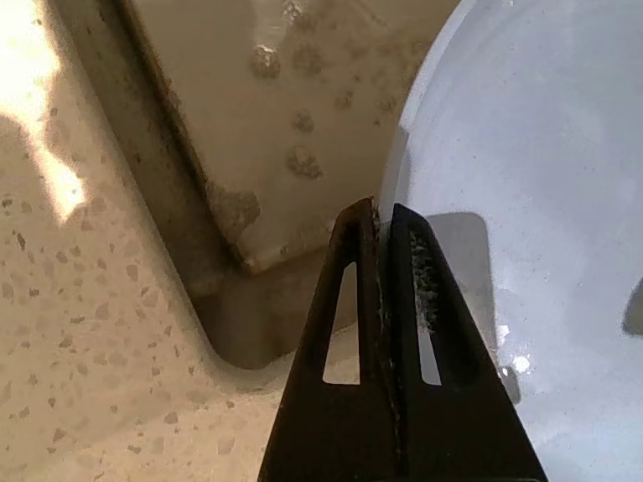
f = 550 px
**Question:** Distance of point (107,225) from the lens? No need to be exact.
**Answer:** 149 millimetres

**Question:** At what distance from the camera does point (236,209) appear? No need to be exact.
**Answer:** 328 millimetres

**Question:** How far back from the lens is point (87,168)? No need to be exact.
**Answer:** 148 millimetres

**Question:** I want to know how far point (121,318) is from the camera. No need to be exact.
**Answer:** 149 millimetres

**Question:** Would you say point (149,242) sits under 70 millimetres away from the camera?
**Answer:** no

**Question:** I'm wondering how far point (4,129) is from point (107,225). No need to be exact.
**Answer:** 37 millimetres

